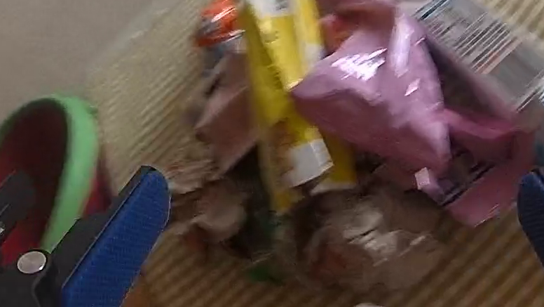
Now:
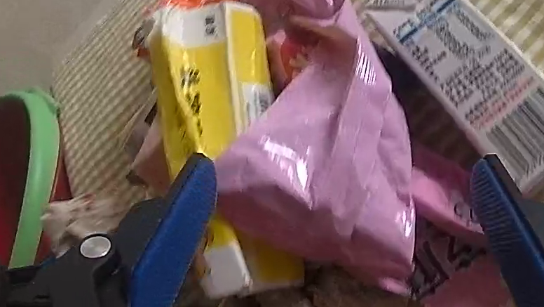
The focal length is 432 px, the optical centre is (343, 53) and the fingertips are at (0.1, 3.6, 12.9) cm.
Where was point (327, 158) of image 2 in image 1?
[383, 75]
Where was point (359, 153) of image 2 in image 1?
[405, 73]
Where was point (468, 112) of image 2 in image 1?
[471, 62]
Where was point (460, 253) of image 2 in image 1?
[477, 167]
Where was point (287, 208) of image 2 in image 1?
[356, 107]
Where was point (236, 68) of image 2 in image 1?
[303, 33]
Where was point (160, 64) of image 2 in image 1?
[248, 25]
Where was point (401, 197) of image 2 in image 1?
[435, 109]
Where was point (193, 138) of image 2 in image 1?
[278, 72]
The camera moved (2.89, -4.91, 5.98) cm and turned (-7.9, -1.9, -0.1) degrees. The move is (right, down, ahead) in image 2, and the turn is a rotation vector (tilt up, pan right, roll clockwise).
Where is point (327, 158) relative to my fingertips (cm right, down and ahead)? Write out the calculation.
Same point in image 1: (383, 75)
Lens distortion: small
Corrected for the turn = (383, 75) rotated by (7.9, 1.9, 0.1) degrees = (398, 15)
Shift in y = 15 - 158 = -143 px
Pixels from centre = 15 - 53 = -38 px
Depth = (focal length * move down - pixels from centre * move ahead) / shift = (432 * (-4.91) - (-38) * 5.98) / (-143) = (-2121.12 - (-227.24)) / (-143) = -1893.88 / (-143) = 13.2 cm
Right of the camera = (x - centre x) * depth / focal length = (327 - 343) * 13.2 / 432 = -0.5 cm
Down from the camera = (y - centre y) * depth / focal length = (158 - 53) * 13.2 / 432 = 3.2 cm
From the fingertips = (right, down, depth) - fingertips = (-0.5, 3.2, 13.2) - (0.1, 3.6, 12.9) = (-0.6, -0.4, 0.3) cm
Is that point where the fingertips would close? yes
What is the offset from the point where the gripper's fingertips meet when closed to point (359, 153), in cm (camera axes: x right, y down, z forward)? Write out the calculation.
Same point in image 1: (405, 73)
Lens distortion: small
Corrected for the turn = (405, 73) rotated by (7.9, 1.9, 0.1) degrees = (420, 13)
Shift in y = 13 - 153 = -140 px
Pixels from centre = 13 - 53 = -40 px
Depth = (focal length * move down - pixels from centre * move ahead) / shift = (432 * (-4.91) - (-40) * 5.98) / (-140) = (-2121.12 - (-239.2)) / (-140) = -1881.92 / (-140) = 13.4 cm
Right of the camera = (x - centre x) * depth / focal length = (359 - 343) * 13.4 / 432 = 0.5 cm
Down from the camera = (y - centre y) * depth / focal length = (153 - 53) * 13.4 / 432 = 3.1 cm
From the fingertips = (right, down, depth) - fingertips = (0.5, 3.1, 13.4) - (0.1, 3.6, 12.9) = (0.4, -0.5, 0.5) cm
Is that point where the fingertips would close? maybe
